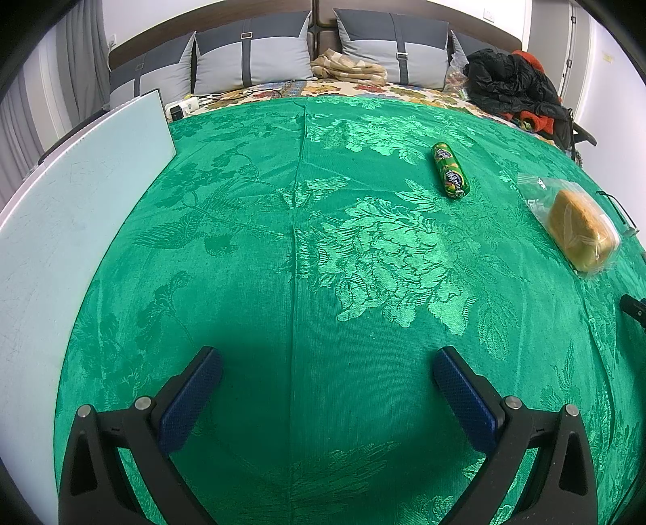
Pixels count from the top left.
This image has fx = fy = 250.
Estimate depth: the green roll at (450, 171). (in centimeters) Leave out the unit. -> 18.4
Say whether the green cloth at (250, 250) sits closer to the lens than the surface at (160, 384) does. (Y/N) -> N
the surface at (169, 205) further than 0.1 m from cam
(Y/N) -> Y
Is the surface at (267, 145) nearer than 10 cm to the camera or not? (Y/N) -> N
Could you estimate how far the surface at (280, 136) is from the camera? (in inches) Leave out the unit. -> 10.3
